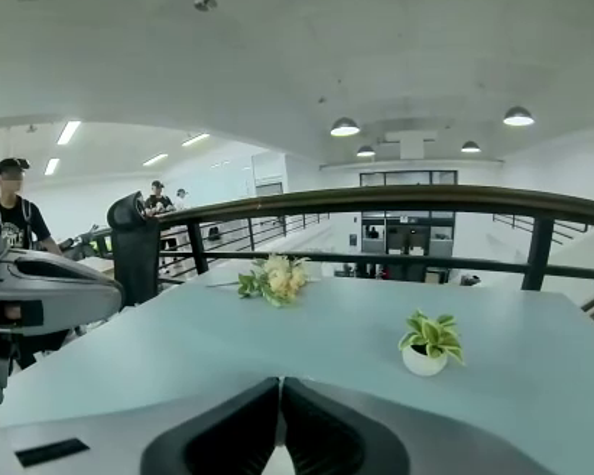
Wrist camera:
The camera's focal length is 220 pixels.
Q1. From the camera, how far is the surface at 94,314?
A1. Roughly 0.12 m.

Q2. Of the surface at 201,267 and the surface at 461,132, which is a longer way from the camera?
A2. The surface at 461,132.

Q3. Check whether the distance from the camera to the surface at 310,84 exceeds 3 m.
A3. Yes.

